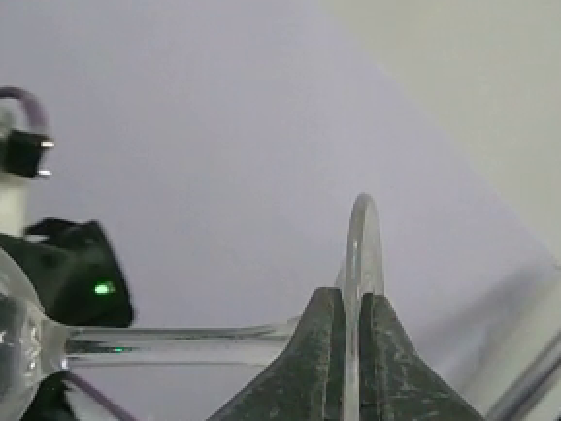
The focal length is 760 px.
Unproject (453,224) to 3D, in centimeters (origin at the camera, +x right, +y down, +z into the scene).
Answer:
(21.7, 1.7, 93.4)

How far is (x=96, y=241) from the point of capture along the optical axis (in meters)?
0.467

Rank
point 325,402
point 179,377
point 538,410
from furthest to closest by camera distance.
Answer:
point 538,410 → point 179,377 → point 325,402

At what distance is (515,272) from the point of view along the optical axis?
94.5 centimetres

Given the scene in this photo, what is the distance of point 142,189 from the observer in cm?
89.4

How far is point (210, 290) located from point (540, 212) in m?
0.434

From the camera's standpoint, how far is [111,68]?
0.896 meters

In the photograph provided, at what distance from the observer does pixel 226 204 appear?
2.958 feet

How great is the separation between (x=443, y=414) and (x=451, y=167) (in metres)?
0.874

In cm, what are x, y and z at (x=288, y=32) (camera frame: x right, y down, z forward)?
(1.1, -21.4, 91.3)

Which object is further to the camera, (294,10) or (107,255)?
(294,10)

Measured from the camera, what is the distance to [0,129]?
1.239 feet

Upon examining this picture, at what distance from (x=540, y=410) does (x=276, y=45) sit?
0.569 meters

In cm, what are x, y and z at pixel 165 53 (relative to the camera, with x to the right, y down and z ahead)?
(-13.1, -18.3, 90.1)

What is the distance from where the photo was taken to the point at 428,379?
9.6 centimetres

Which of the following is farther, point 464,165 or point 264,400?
point 464,165

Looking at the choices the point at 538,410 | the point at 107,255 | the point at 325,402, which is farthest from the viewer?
the point at 538,410

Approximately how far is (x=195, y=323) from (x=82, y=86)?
300 mm

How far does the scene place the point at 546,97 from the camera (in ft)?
3.176

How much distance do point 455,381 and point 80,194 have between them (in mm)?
500

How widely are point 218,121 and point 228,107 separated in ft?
0.065

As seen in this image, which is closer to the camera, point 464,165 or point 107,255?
point 107,255

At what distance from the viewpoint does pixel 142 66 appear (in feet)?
2.947
